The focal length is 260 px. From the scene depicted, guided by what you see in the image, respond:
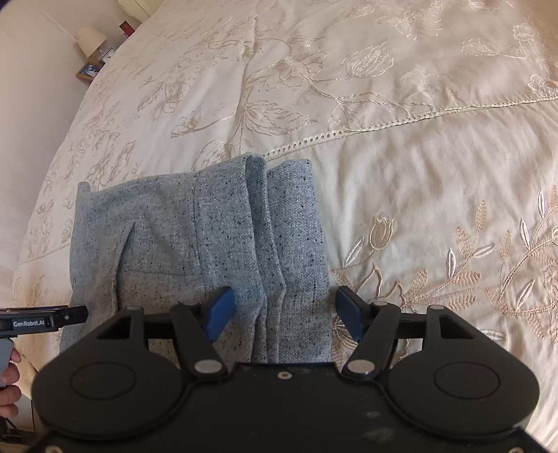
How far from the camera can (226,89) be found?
0.851 feet

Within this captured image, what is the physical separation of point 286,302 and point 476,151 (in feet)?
0.568

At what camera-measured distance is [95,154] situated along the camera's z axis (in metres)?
0.365

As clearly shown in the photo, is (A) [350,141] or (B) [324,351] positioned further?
(A) [350,141]

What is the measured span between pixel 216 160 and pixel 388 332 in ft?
0.671

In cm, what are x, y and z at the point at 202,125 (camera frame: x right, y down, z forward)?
(-9.2, -11.0, 24.9)

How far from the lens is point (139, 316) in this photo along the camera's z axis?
0.249ft

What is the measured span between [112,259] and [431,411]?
234 millimetres

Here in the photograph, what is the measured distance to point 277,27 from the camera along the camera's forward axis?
284 mm

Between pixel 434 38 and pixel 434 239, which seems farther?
pixel 434 38

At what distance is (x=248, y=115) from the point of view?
0.752ft

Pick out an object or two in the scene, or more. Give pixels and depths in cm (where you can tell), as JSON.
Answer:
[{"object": "bedspread", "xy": [418, 174], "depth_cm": 15.8}, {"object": "lamp", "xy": [91, 40]}]

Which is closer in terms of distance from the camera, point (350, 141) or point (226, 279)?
point (226, 279)

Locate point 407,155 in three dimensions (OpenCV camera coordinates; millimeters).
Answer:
(86, -52, 164)

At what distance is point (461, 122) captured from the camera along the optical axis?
0.157 metres

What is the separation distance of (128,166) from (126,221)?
0.477ft

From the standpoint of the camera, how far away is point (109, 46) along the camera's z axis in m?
1.223

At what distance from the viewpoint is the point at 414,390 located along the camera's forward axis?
0.143 feet
